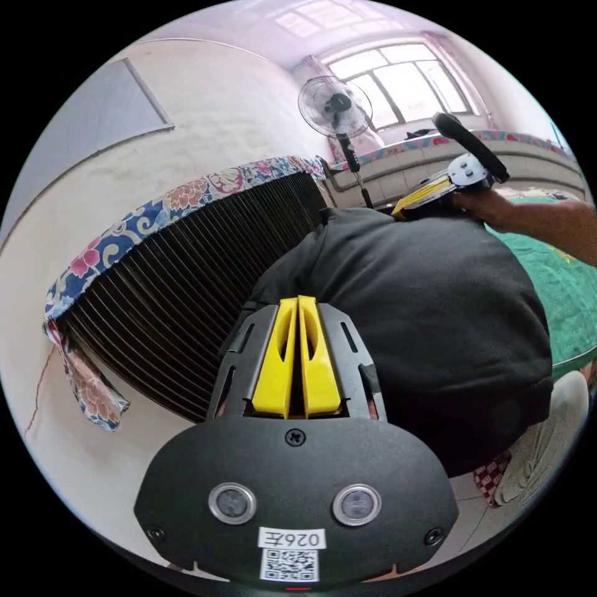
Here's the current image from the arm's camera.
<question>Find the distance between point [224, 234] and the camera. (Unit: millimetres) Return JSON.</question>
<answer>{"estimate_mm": 514}</answer>
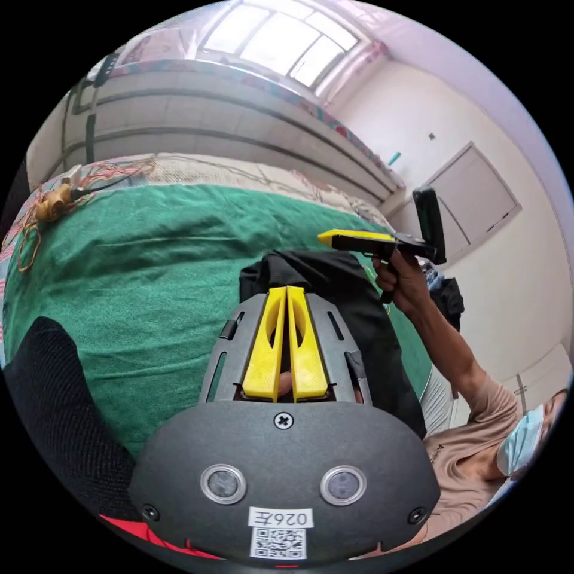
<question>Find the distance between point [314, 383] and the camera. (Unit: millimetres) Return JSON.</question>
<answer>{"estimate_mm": 65}</answer>
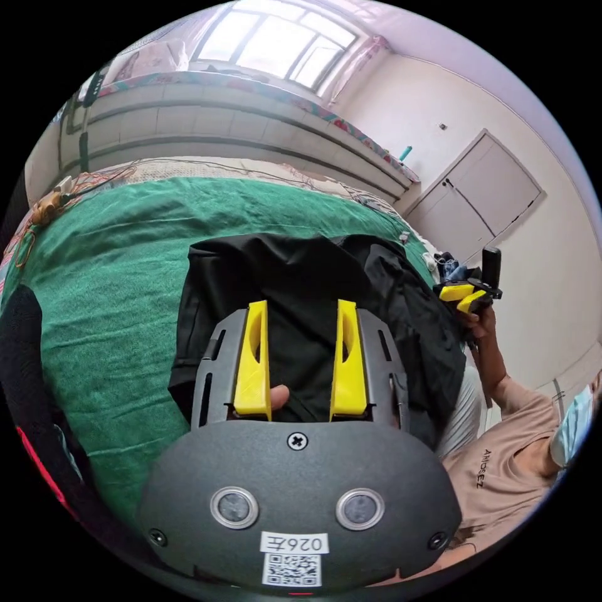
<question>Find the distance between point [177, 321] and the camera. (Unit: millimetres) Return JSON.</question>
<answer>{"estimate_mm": 193}</answer>
